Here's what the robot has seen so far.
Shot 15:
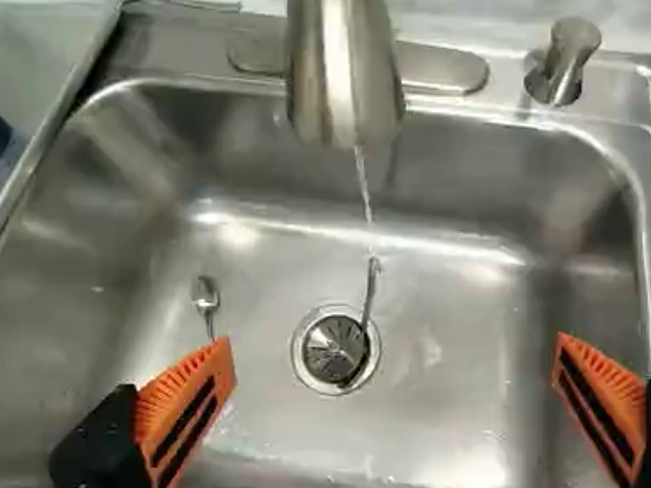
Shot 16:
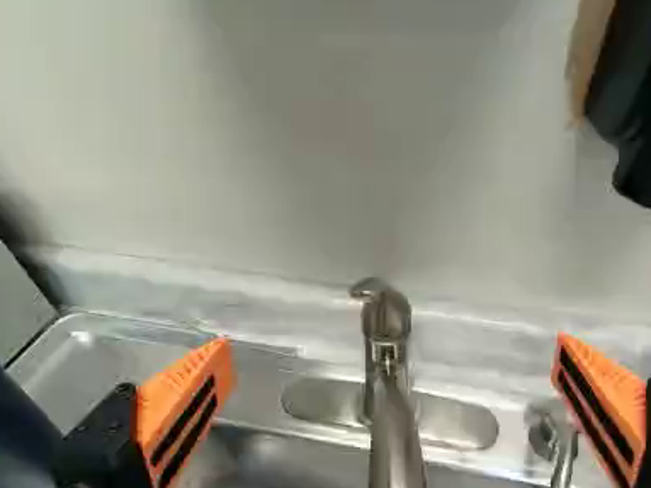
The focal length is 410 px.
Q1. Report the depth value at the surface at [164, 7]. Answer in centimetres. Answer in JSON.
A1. {"value_cm": 37.2}

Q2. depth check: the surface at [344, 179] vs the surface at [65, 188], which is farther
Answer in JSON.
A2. {"value": "surface at [65, 188]"}

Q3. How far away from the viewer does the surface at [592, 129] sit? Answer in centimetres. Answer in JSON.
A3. {"value_cm": 31.7}

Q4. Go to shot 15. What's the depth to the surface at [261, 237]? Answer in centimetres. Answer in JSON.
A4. {"value_cm": 57.7}

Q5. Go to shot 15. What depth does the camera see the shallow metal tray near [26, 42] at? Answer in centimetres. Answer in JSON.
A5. {"value_cm": 48.8}

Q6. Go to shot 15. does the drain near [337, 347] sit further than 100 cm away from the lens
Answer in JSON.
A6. {"value": false}

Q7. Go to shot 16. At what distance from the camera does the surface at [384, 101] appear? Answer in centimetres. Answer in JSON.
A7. {"value_cm": 36.0}

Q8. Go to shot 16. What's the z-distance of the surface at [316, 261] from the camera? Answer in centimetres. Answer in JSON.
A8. {"value_cm": 51.5}

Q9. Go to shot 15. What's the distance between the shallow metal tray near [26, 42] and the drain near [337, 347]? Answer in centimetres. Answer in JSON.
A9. {"value_cm": 47.8}

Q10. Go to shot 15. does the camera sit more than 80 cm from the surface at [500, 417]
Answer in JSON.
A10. {"value": false}

